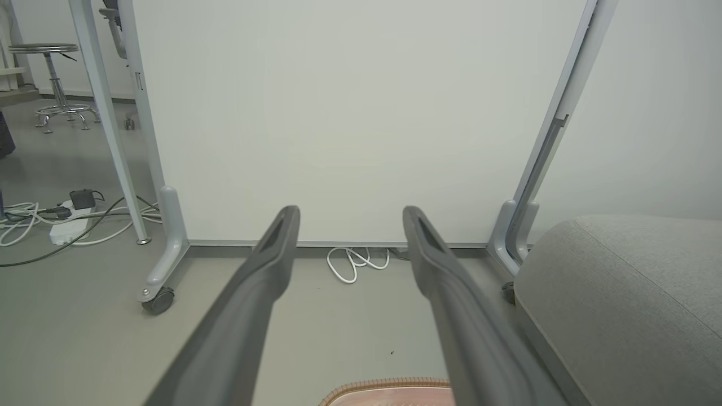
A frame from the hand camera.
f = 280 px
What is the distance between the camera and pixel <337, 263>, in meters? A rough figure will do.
Close to 0.86 meters.
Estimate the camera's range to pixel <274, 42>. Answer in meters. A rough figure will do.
Around 0.57 meters.
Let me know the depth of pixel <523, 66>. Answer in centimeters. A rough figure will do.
That's 65 centimeters.
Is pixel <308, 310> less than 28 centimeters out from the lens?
no
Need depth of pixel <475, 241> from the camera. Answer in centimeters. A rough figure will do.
Somewhere near 89 centimeters.
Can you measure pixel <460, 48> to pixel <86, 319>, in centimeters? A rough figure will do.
My estimate is 105 centimeters.
